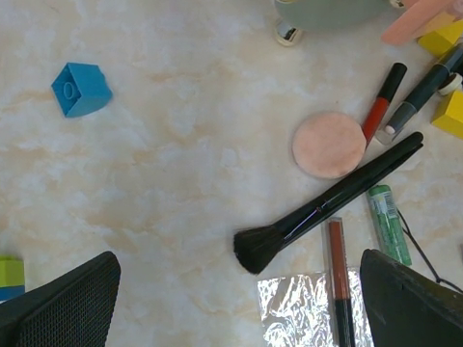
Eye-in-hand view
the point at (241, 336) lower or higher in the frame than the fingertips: Lower.
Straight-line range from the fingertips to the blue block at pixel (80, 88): 24 cm.
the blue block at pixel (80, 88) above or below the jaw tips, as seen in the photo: Above.
